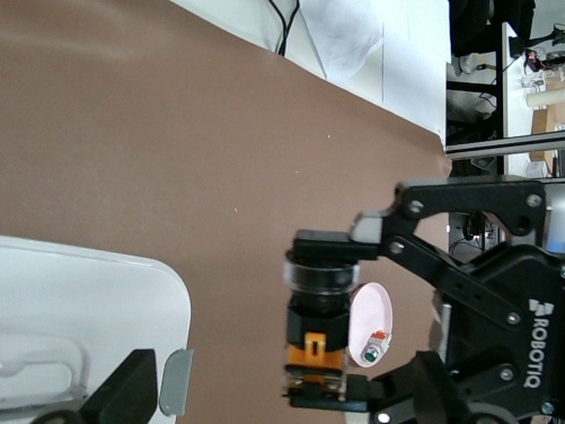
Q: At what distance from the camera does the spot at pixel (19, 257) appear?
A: 35.0 centimeters
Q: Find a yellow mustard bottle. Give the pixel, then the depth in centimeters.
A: Yellow mustard bottle not found
